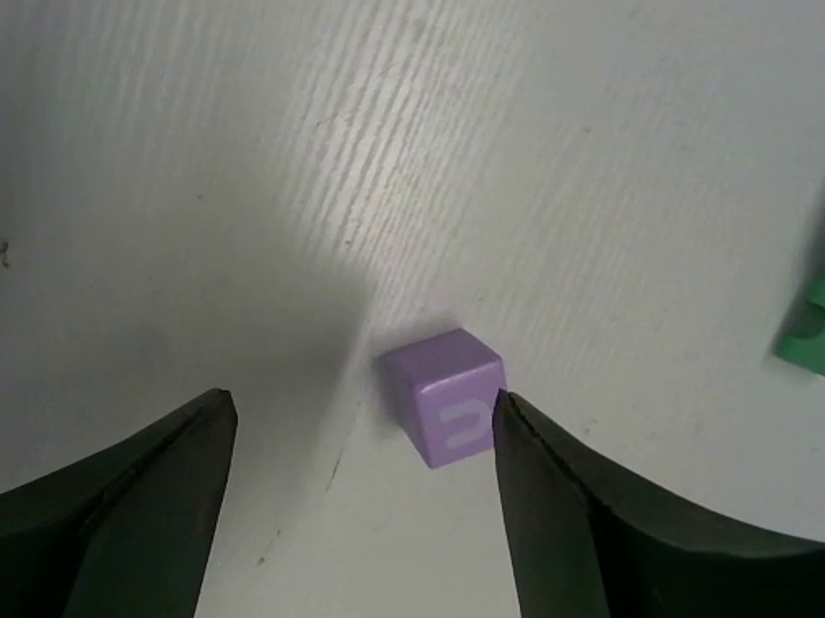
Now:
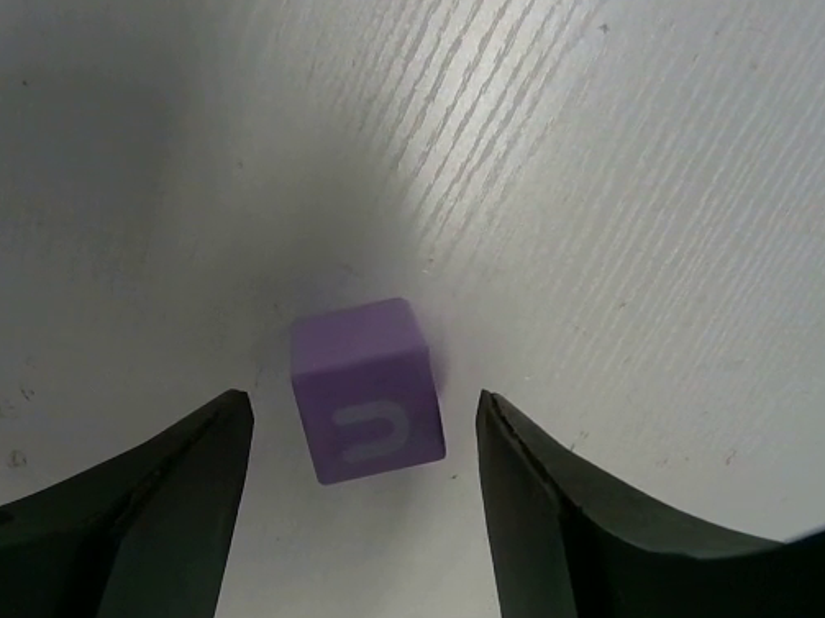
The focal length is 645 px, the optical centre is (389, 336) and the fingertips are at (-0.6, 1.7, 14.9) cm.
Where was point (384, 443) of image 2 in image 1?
[473, 432]
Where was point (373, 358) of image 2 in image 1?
[465, 369]
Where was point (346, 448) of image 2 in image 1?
[448, 437]
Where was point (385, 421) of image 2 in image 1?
[474, 415]
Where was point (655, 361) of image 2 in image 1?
[639, 359]
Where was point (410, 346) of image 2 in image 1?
[490, 359]
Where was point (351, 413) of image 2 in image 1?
[452, 410]
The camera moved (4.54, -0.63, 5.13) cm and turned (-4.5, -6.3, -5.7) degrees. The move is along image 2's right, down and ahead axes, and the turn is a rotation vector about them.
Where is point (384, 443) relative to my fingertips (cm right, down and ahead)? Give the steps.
In image 1: (473, 432)
Lens distortion: small
Corrected for the turn = (473, 432) rotated by (4.5, 6.3, 5.7) degrees = (538, 394)
Shift in x = 538 - 384 = 154 px
Pixels from centre = 538 - 389 = 149 px
Depth = (focal length * move right - pixels from centre * move ahead) / shift = (645 * 4.54 - 149 * 5.13) / 154 = (2928.3 - 764.37) / 154 = 2163.93 / 154 = 14.1 cm
Right of the camera = (x - centre x) * depth / focal length = (384 - 389) * 14.1 / 645 = -0.1 cm
Down from the camera = (y - centre y) * depth / focal length = (443 - 336) * 14.1 / 645 = 2.3 cm
From the fingertips = (right, down, depth) - fingertips = (-0.1, 2.3, 14.1) - (-0.6, 1.7, 14.9) = (0.5, 0.6, -0.8) cm
Is that point where the fingertips would close? yes
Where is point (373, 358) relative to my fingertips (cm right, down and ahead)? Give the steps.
In image 1: (465, 369)
Lens distortion: small
Corrected for the turn = (465, 369) rotated by (4.5, 6.3, 5.7) degrees = (537, 330)
Shift in x = 537 - 373 = 164 px
Pixels from centre = 537 - 389 = 148 px
Depth = (focal length * move right - pixels from centre * move ahead) / shift = (645 * 4.54 - 148 * 5.13) / 164 = (2928.3 - 759.24) / 164 = 2169.06 / 164 = 13.2 cm
Right of the camera = (x - centre x) * depth / focal length = (373 - 389) * 13.2 / 645 = -0.3 cm
Down from the camera = (y - centre y) * depth / focal length = (358 - 336) * 13.2 / 645 = 0.5 cm
From the fingertips = (right, down, depth) - fingertips = (-0.3, 0.5, 13.2) - (-0.6, 1.7, 14.9) = (0.3, -1.2, -1.7) cm
Is that point where the fingertips would close? no
